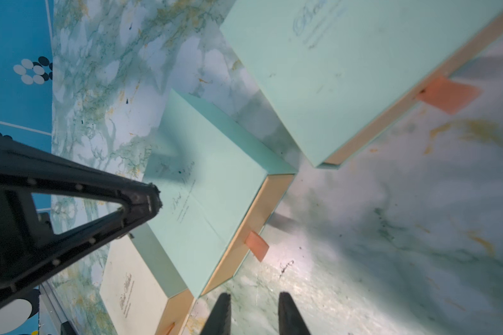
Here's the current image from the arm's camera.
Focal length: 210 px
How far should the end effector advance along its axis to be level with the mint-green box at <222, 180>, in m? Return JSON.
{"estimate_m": 0.041}
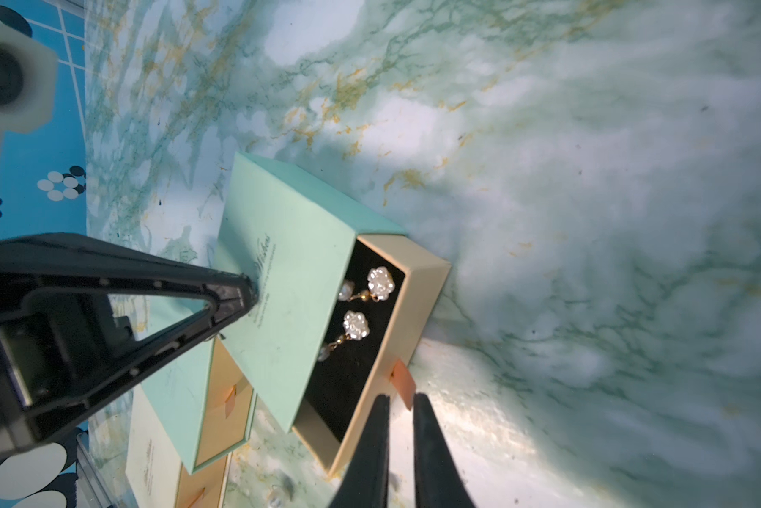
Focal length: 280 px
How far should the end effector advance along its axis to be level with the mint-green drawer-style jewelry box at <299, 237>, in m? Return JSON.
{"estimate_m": 0.043}
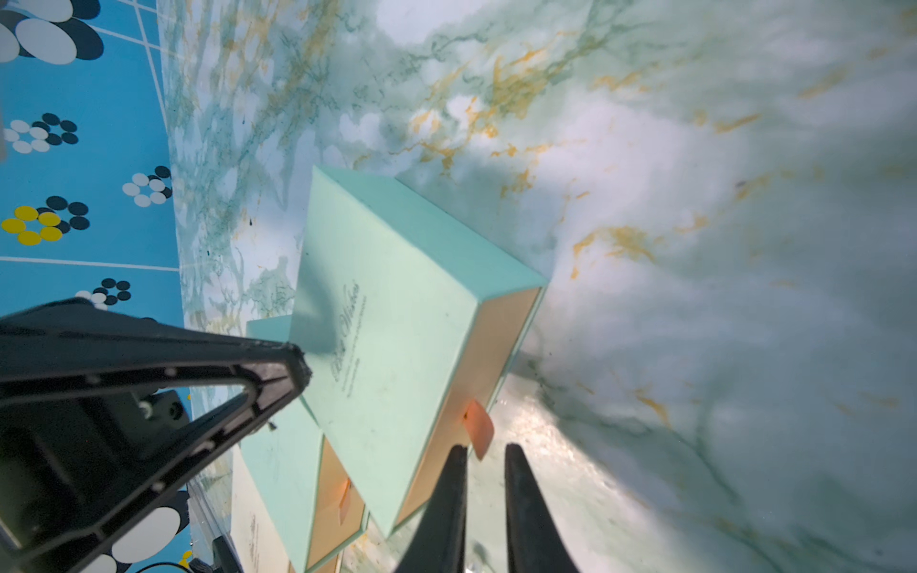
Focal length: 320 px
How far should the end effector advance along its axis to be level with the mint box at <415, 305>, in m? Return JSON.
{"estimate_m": 0.013}
